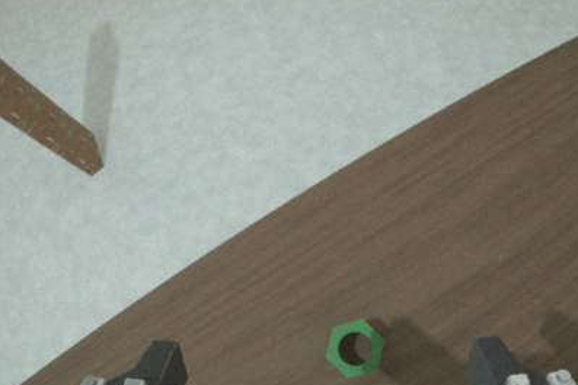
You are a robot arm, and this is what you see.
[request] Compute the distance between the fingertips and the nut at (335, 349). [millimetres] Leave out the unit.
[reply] 114
